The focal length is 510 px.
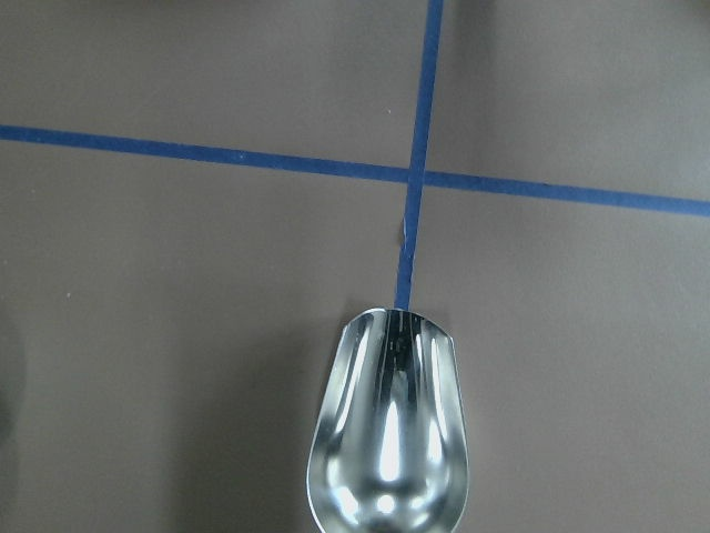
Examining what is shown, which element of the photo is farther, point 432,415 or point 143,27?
point 143,27

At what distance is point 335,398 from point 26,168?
26.0cm

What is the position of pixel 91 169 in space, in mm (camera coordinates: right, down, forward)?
(-179, -65, 347)

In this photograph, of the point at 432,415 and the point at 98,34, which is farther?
the point at 98,34

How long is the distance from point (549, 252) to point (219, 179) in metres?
0.228

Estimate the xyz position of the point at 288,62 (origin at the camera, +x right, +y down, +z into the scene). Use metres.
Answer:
(-0.046, -0.137, 0.347)

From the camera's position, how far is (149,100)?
1.138 ft

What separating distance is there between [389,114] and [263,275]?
0.138 metres

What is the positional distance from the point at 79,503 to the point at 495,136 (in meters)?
0.373

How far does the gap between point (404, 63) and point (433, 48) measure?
0.073 ft

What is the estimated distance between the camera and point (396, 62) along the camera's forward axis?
346 millimetres

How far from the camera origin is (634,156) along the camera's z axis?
34.5cm

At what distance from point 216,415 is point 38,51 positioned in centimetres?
27.5

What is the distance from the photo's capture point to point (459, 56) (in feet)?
1.136

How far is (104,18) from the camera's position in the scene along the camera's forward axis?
13.68 inches

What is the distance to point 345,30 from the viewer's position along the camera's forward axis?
13.65 inches

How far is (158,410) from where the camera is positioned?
1.130ft

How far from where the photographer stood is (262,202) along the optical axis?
346 mm

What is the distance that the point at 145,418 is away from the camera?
1.130 ft

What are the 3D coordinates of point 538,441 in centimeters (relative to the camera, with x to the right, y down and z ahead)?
(12.2, 11.8, 34.3)
